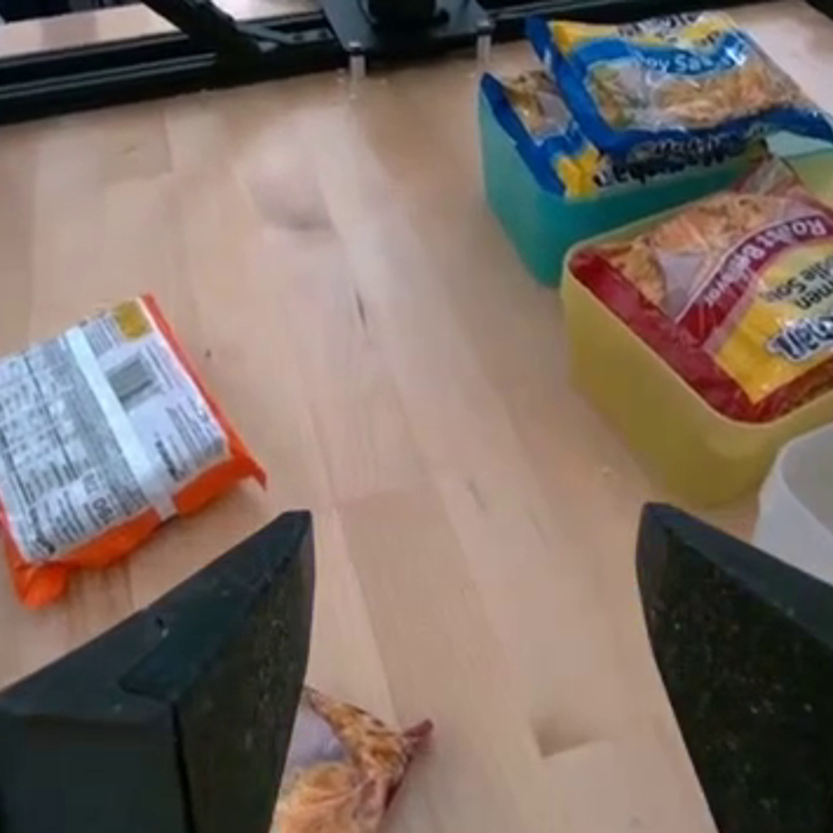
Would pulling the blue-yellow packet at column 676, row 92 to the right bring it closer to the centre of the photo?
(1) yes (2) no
2
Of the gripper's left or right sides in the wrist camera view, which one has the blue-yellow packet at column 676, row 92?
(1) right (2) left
1
